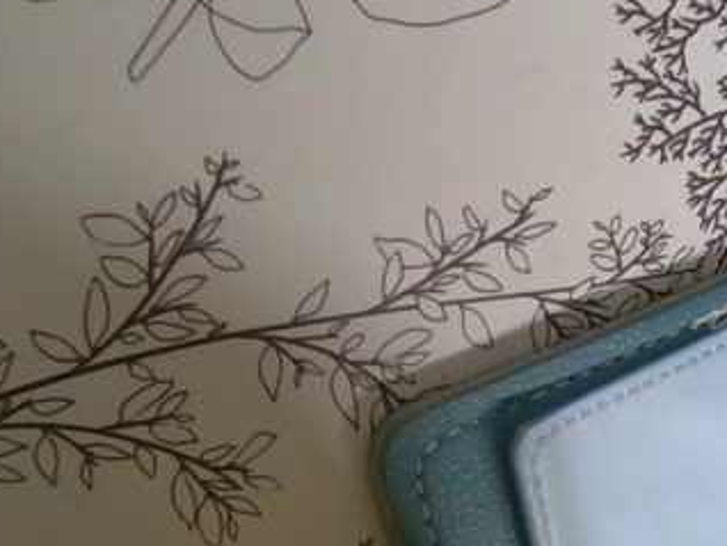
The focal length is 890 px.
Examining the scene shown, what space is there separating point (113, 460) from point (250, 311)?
0.70 inches

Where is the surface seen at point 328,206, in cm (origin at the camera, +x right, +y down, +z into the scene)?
(-0.3, -0.6, 8.4)

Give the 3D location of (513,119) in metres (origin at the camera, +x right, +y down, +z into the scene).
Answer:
(0.015, -0.015, 0.090)

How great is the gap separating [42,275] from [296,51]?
29 mm

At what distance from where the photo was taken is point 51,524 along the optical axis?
0.253 feet

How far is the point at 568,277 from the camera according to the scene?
0.310 ft

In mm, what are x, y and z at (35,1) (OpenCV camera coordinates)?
(-26, -21, 73)

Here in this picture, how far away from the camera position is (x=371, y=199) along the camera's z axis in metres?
0.09

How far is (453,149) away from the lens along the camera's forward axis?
8.8 centimetres

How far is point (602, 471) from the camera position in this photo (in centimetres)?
9.2

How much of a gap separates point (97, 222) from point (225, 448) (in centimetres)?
2.3

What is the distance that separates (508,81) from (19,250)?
0.05m

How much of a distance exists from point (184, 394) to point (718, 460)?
0.195 feet

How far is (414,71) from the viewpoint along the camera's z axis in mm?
85

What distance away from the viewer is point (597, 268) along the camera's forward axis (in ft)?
0.31

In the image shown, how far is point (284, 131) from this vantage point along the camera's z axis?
81mm

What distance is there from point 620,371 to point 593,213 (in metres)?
0.02

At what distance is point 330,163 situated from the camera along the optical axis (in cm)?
8.3
